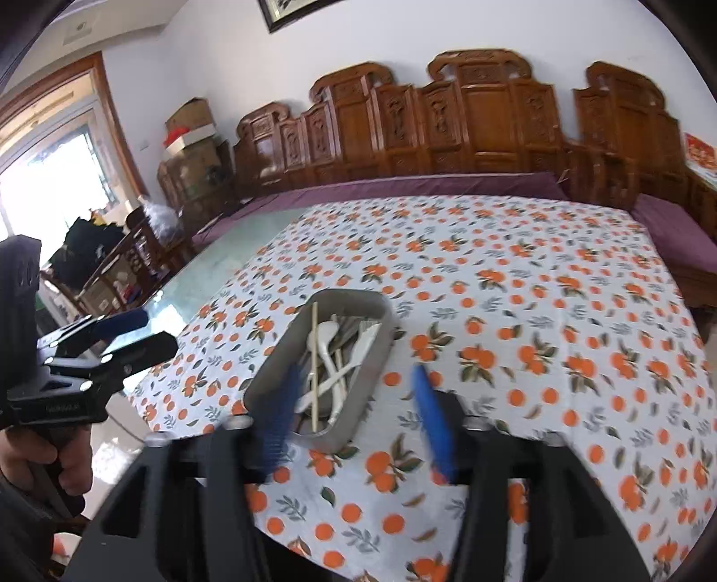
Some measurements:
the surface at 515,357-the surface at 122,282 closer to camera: surface at 515,357
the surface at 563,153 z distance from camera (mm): 848
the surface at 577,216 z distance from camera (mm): 481
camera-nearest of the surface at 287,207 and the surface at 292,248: surface at 292,248
